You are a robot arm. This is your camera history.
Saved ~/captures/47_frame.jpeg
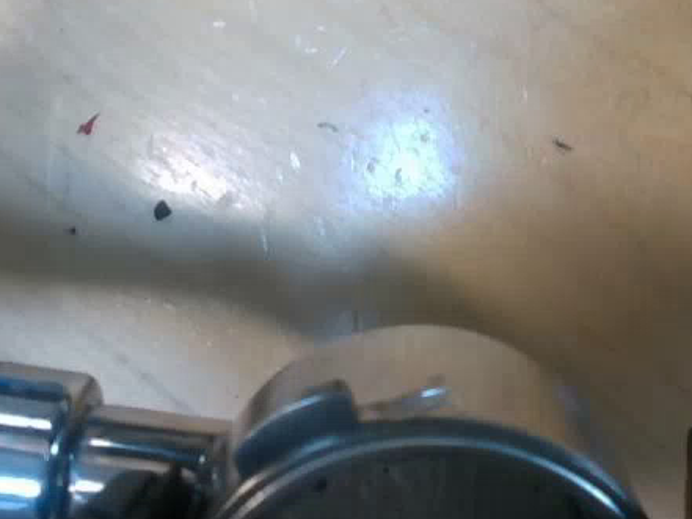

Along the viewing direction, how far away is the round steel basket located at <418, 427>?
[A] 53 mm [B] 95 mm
B
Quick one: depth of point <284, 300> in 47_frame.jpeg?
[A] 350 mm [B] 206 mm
B
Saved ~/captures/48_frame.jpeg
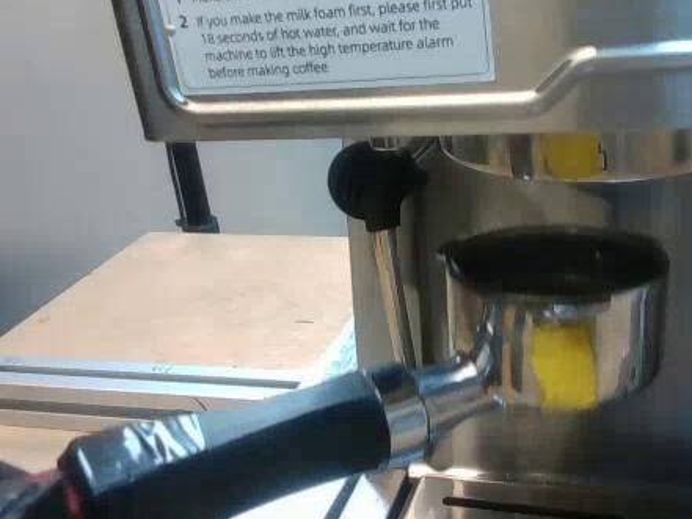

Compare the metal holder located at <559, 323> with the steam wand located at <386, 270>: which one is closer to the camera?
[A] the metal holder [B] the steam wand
A
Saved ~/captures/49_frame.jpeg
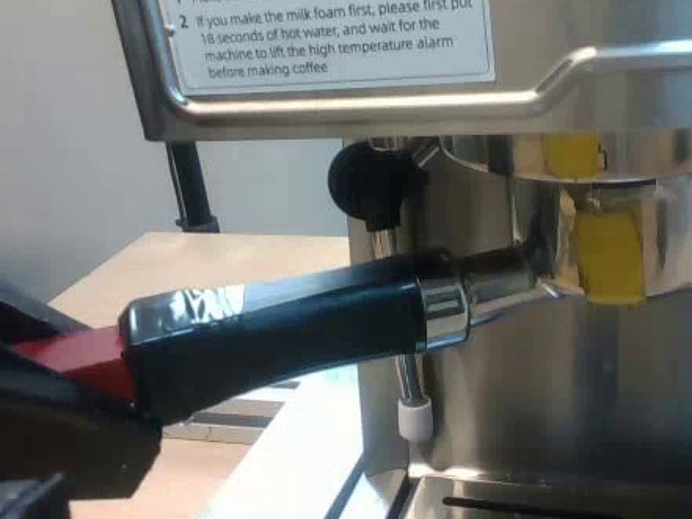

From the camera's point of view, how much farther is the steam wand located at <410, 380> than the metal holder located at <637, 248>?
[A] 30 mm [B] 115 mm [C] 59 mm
B
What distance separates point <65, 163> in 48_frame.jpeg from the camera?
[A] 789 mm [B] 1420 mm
B
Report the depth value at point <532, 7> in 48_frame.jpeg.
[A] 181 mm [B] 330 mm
A
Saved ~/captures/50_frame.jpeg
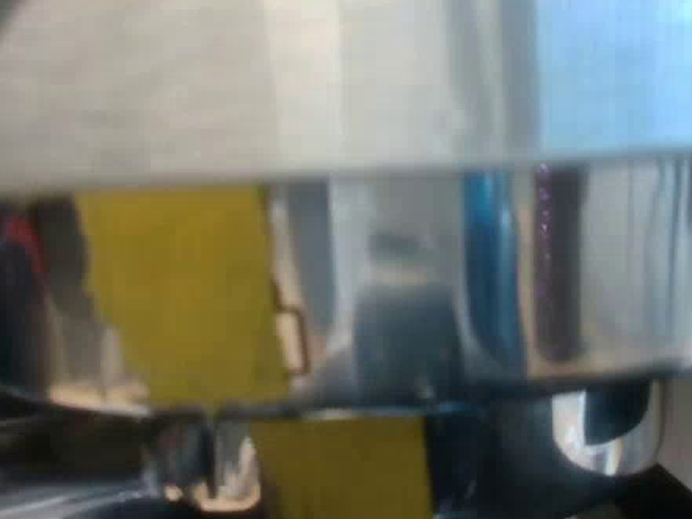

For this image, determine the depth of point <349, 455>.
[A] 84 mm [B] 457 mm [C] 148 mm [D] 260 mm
A
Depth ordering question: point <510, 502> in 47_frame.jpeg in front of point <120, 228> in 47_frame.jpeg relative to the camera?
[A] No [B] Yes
B
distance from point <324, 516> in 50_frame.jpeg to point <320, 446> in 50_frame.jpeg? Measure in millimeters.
7 mm.
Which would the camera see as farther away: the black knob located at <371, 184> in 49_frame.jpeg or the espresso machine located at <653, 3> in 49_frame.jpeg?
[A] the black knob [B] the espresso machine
A
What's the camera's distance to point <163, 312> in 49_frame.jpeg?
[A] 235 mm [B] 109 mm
A
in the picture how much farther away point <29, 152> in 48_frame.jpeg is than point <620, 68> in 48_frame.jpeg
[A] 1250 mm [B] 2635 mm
A
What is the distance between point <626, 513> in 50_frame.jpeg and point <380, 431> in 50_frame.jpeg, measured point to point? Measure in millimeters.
30 mm.
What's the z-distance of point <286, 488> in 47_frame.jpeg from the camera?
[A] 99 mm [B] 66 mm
A
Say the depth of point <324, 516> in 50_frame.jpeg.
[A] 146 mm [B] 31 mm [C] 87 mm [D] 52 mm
C
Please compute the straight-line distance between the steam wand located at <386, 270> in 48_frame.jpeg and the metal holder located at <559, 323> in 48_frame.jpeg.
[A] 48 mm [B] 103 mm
B
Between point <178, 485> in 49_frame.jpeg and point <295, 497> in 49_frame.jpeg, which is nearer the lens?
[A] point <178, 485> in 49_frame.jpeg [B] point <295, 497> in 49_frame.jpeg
B
